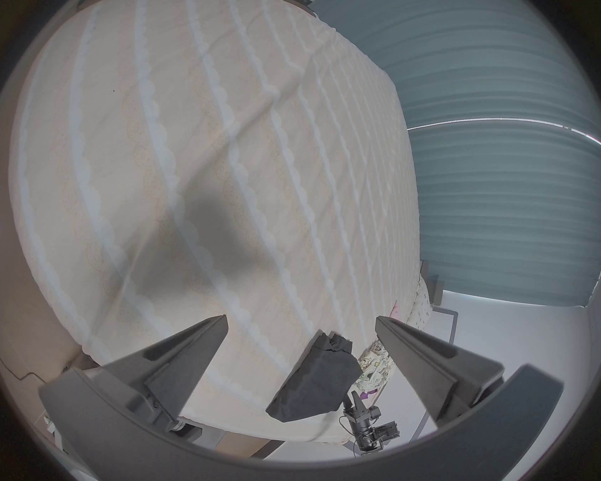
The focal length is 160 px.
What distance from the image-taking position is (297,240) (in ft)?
0.748

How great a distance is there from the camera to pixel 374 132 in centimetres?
40.1

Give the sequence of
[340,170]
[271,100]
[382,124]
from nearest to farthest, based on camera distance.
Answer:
1. [271,100]
2. [340,170]
3. [382,124]

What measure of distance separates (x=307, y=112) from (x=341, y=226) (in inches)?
8.19

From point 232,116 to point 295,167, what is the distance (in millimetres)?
103

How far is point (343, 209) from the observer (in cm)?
30.3

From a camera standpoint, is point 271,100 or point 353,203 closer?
point 271,100

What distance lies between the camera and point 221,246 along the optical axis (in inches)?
6.17

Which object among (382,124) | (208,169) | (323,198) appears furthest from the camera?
(382,124)

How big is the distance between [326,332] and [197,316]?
25.6cm

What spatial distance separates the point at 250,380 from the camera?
186 millimetres

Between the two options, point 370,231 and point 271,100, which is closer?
point 271,100

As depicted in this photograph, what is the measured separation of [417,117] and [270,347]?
5.275 feet

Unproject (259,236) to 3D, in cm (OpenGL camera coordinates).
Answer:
(-4.8, 0.5, -18.7)

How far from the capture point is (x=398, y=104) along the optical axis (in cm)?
68.9

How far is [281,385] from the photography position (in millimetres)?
229

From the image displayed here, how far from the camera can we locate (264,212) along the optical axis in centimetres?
18.9

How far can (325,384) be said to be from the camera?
24.4 cm

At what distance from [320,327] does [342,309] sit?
0.076 meters

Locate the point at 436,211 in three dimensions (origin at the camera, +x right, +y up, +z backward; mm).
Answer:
(1221, 257, -1195)

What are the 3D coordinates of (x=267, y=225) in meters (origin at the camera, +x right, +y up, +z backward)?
(-0.040, 0.018, -0.193)

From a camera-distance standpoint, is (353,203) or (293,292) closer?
(293,292)

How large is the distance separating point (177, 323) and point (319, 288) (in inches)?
8.34
